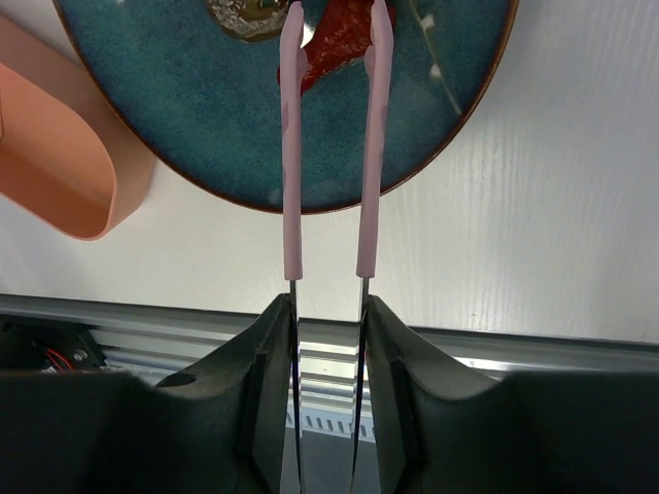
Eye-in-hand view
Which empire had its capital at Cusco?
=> The Inca Empire
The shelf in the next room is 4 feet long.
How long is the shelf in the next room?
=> 4 feet
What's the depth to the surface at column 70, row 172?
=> Roughly 29.5 cm.
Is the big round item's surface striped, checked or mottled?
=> Mottled
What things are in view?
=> A teal plate with a shiny red item and a brownish round item on it, an orange container, and a gripper with pink-tipped prongs on a white surface.
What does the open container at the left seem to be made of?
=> Plastic or silicone
